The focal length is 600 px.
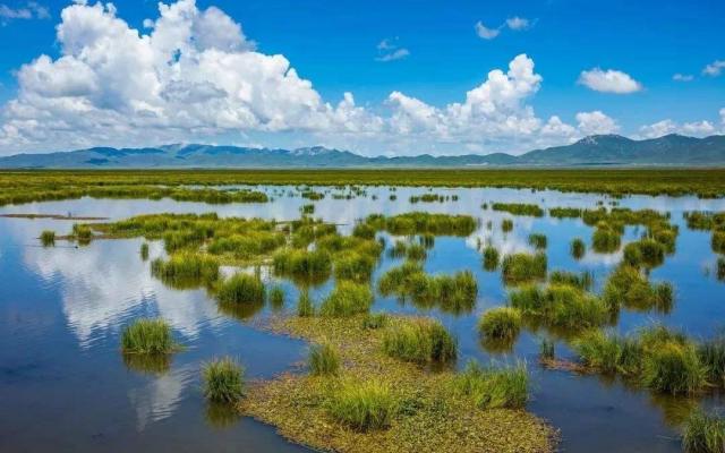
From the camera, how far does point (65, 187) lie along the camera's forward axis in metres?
77.8

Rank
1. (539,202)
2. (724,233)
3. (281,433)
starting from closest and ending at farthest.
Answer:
(281,433) < (724,233) < (539,202)

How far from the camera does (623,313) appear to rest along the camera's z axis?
16.9 m

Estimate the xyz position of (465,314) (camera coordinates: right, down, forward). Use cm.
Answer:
(288, 247, 1677)

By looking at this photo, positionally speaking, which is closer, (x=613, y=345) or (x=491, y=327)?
(x=613, y=345)

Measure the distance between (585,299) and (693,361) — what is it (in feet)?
16.4

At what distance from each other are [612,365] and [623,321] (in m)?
4.46

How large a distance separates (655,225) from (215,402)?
32310 mm

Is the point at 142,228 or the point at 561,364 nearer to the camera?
the point at 561,364

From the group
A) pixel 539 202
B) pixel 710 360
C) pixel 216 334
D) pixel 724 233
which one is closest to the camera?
pixel 710 360

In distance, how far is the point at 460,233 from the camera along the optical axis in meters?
34.2

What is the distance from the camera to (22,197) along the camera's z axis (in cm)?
5716

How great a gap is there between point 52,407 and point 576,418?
9.01 m

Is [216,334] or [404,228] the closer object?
[216,334]

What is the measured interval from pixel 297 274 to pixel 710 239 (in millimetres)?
23543

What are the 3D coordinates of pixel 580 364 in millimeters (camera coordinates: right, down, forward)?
(4598, 2902, 12586)

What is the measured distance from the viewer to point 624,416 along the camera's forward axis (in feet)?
33.6

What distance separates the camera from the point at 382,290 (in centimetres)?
1944

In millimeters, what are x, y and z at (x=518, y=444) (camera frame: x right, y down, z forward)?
(2352, 3293, 9016)

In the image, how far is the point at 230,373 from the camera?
35.2 feet

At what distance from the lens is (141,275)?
70.3ft

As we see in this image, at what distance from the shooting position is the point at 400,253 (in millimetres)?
26625

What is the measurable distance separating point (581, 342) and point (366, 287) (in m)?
6.60
